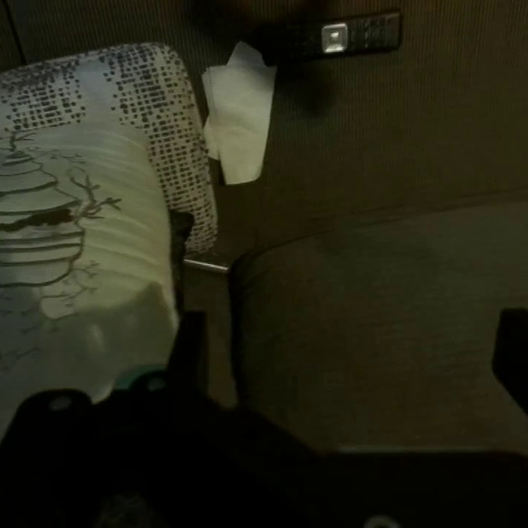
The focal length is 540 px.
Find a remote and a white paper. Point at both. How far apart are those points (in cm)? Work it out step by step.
Remote: at (379, 31), depth ≈ 74.4 cm
White paper: at (243, 117), depth ≈ 77.3 cm
Offset across the image ≈ 21.8 cm
Depth offset = 77.3 - 74.4 = 2.9 cm
Distance = sqrt(offset across the image^2 + depth offset^2) = sqrt(21.8^2 + 2.9^2) = 22.0 cm
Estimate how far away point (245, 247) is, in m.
0.873
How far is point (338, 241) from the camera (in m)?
0.865
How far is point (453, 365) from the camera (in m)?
0.690
